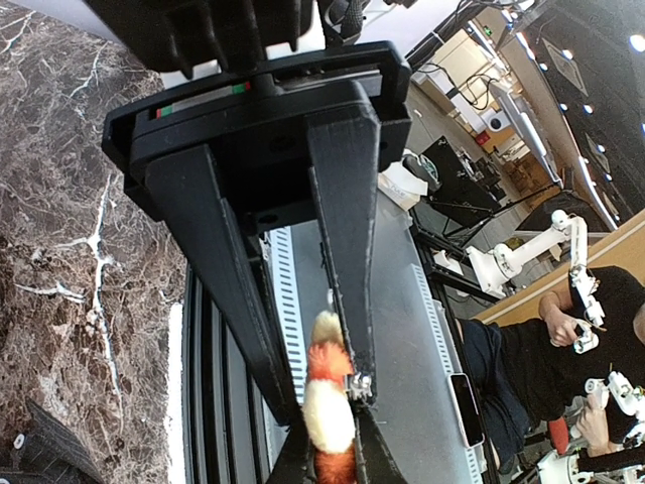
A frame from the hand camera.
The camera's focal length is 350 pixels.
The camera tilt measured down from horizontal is 35°.
